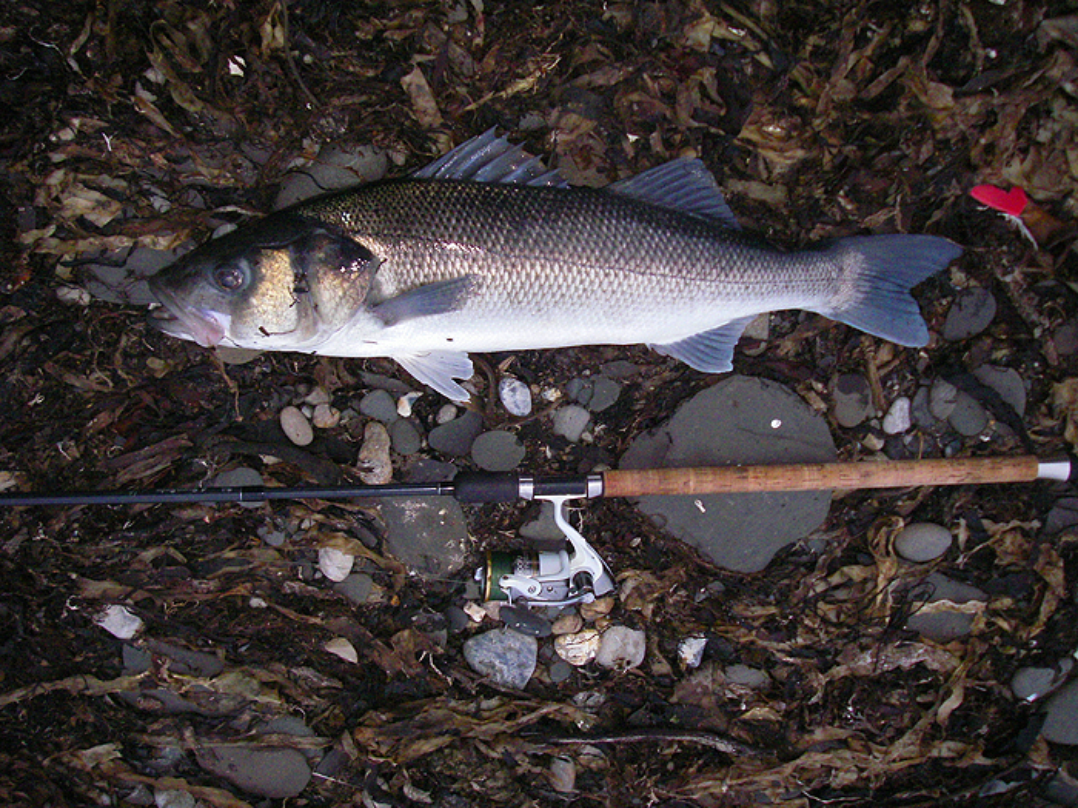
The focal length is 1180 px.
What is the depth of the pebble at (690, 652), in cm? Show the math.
Endpoints: (692, 636), (692, 669)
True size: about 2.7 cm
Apparent size = 669 - 636 = 33 px
Depth = focal length * true size / apparent size = 1180 * 2.7 / 33 = 96.5 cm
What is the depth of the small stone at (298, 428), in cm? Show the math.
Endpoints: (283, 409), (309, 444)
True size: about 3.9 cm
Apparent size = sqrt((309 - 283)^2 + (444 - 409)^2) = 44 px
Depth = focal length * true size / apparent size = 1180 * 3.9 / 44 = 104.6 cm
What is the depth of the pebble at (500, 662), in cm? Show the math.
Endpoints: (462, 652), (537, 652)
True size: about 6.4 cm
Apparent size = 537 - 462 = 75 px
Depth = focal length * true size / apparent size = 1180 * 6.4 / 75 = 100.7 cm
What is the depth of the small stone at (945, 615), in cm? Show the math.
Endpoints: (911, 596), (974, 620)
True size: about 5.9 cm
Apparent size = sqrt((974 - 911)^2 + (620 - 596)^2) = 67 px
Depth = focal length * true size / apparent size = 1180 * 5.9 / 67 = 103.9 cm
